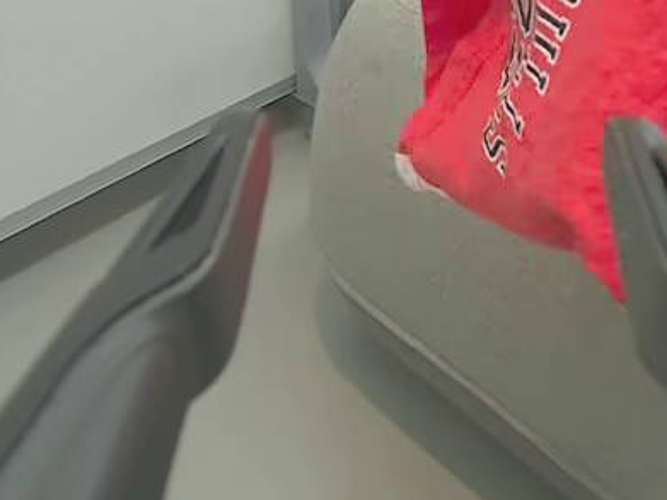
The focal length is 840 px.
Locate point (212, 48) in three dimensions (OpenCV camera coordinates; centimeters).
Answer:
(-11.1, -18.6, 75.9)

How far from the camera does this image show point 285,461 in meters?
0.639

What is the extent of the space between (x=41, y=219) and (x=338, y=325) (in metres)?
0.269

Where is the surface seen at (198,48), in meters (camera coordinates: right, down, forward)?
(-0.122, -0.183, 0.748)

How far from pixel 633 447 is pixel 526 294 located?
0.096 metres

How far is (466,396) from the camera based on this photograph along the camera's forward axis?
562mm

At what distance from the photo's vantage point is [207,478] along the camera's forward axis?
0.631 metres

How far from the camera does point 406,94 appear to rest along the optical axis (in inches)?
18.34

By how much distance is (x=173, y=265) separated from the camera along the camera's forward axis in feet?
0.280

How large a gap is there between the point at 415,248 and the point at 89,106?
1.124ft

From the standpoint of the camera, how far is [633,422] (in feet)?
1.425

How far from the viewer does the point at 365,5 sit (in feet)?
1.649

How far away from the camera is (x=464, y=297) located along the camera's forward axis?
49.3cm

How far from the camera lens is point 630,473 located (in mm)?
459

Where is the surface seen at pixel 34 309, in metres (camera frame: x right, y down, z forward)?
(-0.247, 0.046, 0.738)
